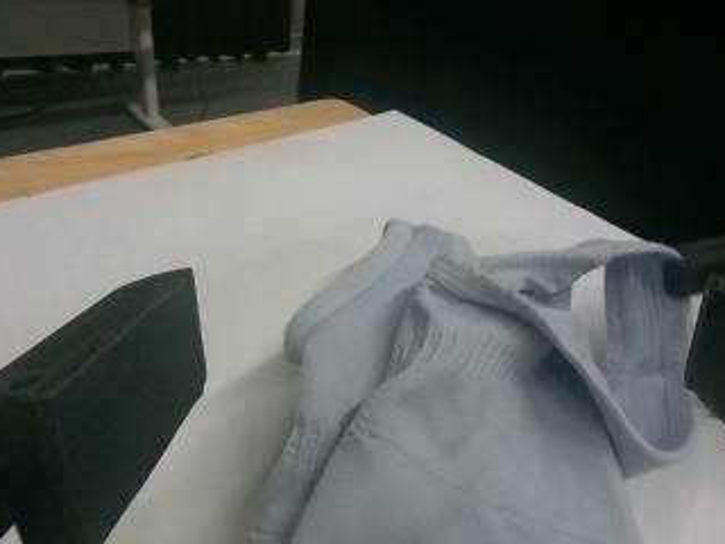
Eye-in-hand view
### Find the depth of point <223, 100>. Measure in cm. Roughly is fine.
The camera is 207 centimeters from point <223, 100>.

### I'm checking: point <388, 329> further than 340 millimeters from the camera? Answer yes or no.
no

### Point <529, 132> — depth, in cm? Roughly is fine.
The depth is 87 centimeters.

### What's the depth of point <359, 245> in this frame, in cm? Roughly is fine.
38 centimeters or so.

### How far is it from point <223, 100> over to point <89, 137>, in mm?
Roughly 590 millimeters in a straight line.

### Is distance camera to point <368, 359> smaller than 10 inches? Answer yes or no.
yes

